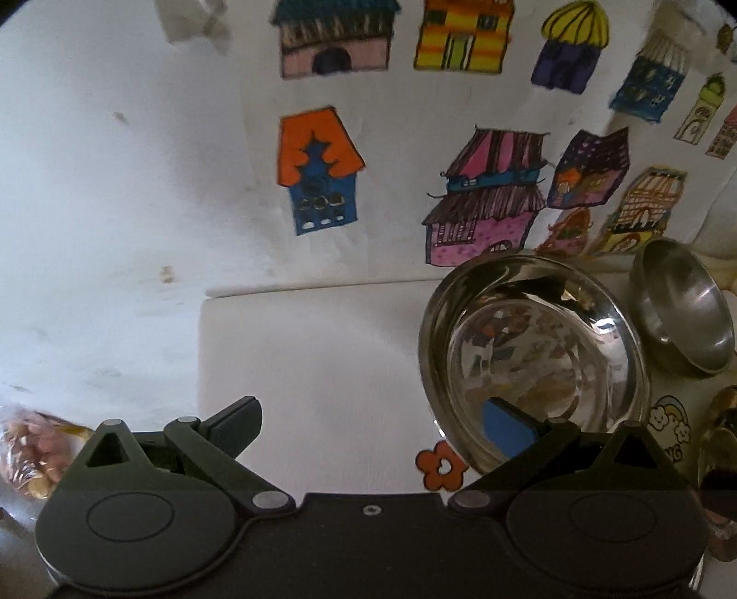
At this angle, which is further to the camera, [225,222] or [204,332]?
[204,332]

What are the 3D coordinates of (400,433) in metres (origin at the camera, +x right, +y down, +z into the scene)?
(0.016, 0.070, 0.199)

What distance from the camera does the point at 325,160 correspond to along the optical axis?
161 mm

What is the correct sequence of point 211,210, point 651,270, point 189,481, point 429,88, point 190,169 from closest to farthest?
point 189,481
point 429,88
point 190,169
point 211,210
point 651,270

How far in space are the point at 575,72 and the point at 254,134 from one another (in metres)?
0.16

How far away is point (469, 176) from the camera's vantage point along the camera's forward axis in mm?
178

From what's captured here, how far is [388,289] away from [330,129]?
5.00 inches

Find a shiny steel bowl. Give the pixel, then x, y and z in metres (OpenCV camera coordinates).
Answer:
(530, 350), at (0.105, 0.023, 0.212)

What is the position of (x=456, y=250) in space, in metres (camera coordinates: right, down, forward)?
(0.058, -0.046, 0.233)

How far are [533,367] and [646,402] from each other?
95 millimetres

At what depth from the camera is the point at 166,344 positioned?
0.994 feet

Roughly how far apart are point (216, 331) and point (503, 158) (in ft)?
0.71

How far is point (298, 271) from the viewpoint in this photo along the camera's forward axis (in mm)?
235

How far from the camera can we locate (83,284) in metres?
0.21

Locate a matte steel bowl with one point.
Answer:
(682, 309)

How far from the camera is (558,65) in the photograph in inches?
4.46

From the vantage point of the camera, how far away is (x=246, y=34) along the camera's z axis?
9.6 cm

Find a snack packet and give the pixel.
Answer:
[32, 452]

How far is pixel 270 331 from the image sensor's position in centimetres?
22.9

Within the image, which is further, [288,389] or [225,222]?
[288,389]
